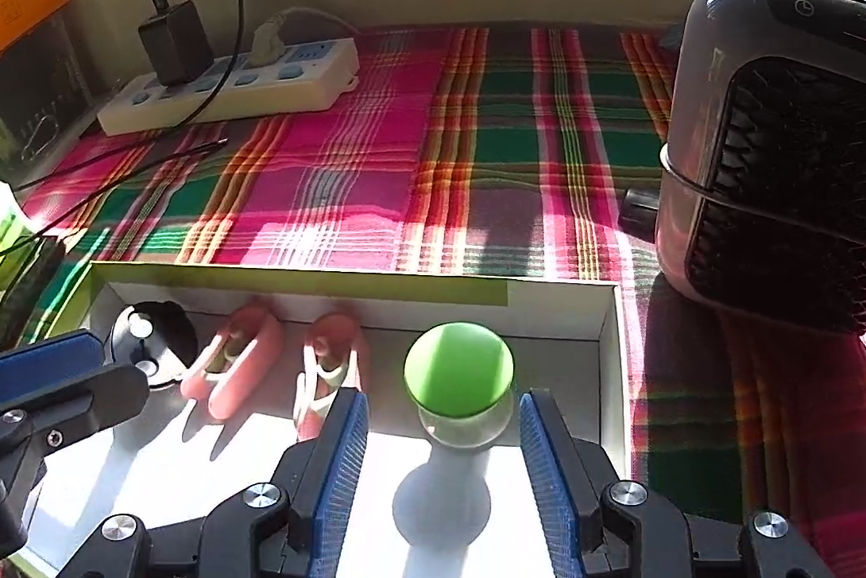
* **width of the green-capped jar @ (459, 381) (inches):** 1.3
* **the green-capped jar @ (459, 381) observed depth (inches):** 5.7
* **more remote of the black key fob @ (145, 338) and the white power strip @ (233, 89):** white power strip
